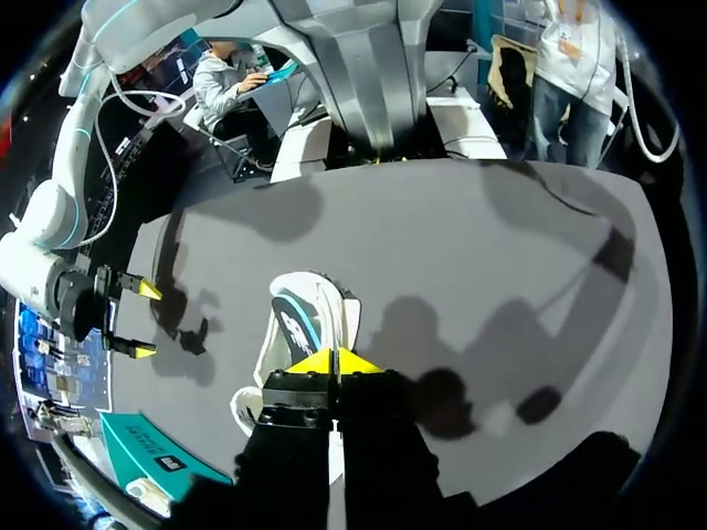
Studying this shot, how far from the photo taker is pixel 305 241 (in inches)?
15.10

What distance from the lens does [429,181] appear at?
359 mm

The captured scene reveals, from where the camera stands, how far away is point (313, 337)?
0.226 m

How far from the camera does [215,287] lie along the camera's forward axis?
40.8 centimetres

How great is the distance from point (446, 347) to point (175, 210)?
2.523m

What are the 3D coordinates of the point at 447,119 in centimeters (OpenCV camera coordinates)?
(38.4, -52.9, 68.1)

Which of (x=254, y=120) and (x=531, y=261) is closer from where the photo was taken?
(x=531, y=261)

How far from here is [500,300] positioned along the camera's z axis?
0.264m

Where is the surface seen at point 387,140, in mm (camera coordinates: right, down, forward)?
(136, -384, 654)

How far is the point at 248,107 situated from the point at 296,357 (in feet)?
4.524

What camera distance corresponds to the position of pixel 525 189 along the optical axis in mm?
301

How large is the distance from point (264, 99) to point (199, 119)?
25.74 inches

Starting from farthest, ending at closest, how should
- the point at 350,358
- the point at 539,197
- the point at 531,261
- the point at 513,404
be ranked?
1. the point at 539,197
2. the point at 531,261
3. the point at 513,404
4. the point at 350,358

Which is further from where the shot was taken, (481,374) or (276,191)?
(276,191)

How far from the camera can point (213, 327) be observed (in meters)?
0.377

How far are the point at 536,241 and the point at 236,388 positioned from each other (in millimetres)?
538

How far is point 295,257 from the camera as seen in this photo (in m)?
0.378

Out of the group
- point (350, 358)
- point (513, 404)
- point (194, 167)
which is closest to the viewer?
point (350, 358)

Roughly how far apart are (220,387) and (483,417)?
41.8cm

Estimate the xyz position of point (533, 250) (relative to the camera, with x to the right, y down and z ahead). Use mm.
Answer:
(287, -20, 269)

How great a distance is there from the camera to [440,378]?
25.4cm

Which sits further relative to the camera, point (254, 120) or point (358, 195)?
point (254, 120)

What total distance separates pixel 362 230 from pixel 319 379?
29.3 centimetres
